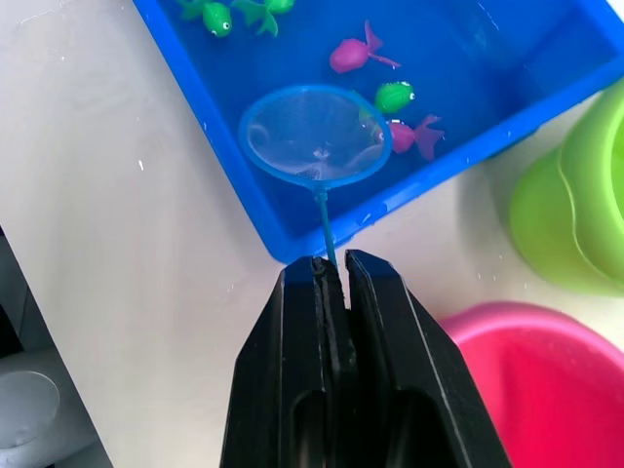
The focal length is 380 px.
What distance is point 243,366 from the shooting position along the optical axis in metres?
0.063

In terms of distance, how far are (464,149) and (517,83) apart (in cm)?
9.6

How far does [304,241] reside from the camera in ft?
0.579

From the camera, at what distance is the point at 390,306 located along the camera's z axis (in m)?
0.068

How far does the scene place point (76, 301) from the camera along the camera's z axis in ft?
0.764

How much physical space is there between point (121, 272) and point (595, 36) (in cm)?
29.4

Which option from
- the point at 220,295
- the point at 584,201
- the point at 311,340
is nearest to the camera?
the point at 311,340

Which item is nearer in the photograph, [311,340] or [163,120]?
[311,340]

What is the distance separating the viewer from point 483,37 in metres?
0.242

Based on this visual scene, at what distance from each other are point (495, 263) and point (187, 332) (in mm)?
195

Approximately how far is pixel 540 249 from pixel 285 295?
8.00 inches

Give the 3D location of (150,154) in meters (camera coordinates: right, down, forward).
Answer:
(-0.105, -0.050, 0.247)

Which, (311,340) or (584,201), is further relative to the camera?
(584,201)

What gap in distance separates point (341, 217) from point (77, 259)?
0.170m

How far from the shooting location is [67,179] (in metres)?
0.245

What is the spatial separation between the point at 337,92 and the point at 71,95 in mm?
186

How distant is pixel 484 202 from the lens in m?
0.245

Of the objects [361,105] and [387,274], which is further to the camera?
[361,105]

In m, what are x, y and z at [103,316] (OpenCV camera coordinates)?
(-0.127, 0.051, 0.232)

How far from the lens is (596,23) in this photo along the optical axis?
0.191 meters

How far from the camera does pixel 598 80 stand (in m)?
0.186

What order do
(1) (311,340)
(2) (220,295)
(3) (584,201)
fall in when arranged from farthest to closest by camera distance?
(2) (220,295) → (3) (584,201) → (1) (311,340)

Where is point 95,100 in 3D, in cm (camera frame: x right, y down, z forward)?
(-14.5, -8.8, 25.3)
